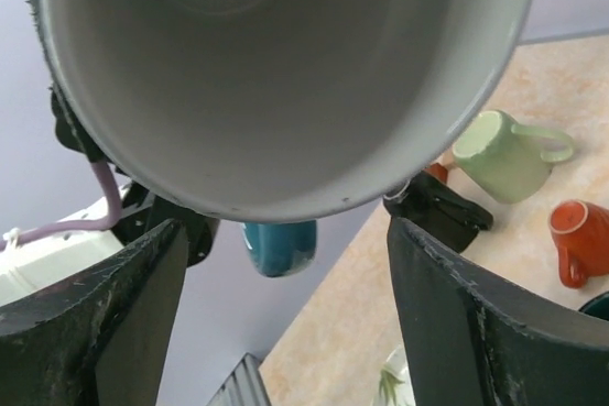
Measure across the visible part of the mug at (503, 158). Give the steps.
Physical size ≈ 9.4 cm
Edges: (479, 185), (534, 125)
Apparent size = √((534 - 479)² + (185 - 125)²) = 81 px
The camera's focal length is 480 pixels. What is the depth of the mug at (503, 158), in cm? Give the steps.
Distance from the camera = focal length · physical size / apparent size = 480 · 9.4 / 81 = 55.7 cm
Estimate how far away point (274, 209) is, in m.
0.089
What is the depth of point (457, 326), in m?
0.087
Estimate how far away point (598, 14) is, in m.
0.655
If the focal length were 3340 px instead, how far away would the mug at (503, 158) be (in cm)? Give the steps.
Distance from the camera = focal length · physical size / apparent size = 3340 · 9.4 / 81 = 387.6 cm
